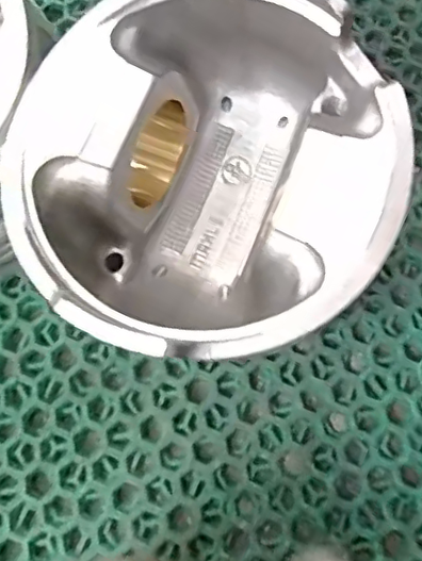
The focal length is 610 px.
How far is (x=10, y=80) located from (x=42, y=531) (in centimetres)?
15.8

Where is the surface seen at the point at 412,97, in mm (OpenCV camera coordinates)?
(90, -81, 252)

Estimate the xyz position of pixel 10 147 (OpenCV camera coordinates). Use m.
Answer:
(-0.055, -0.039, 0.173)

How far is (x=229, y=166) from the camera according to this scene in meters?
0.225

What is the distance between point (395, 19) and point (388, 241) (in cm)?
15.1

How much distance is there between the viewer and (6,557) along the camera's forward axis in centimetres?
24.6

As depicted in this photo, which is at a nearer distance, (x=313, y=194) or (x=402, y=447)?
(x=313, y=194)

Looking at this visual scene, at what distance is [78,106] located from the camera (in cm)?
17.5

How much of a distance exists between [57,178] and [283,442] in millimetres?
130

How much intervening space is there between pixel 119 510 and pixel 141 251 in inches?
3.84

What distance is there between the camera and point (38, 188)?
17.5 centimetres

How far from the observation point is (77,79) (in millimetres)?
176

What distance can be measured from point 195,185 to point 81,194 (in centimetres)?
5.7

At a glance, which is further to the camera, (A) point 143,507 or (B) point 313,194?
(A) point 143,507

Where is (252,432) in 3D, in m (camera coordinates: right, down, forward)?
(0.017, 0.053, 0.242)

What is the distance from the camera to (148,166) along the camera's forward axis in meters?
0.208

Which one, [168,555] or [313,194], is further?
[168,555]

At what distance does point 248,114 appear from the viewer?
22.2 centimetres

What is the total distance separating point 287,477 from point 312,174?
0.401 ft

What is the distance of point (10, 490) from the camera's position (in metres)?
0.248

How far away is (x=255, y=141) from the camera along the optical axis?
223 millimetres
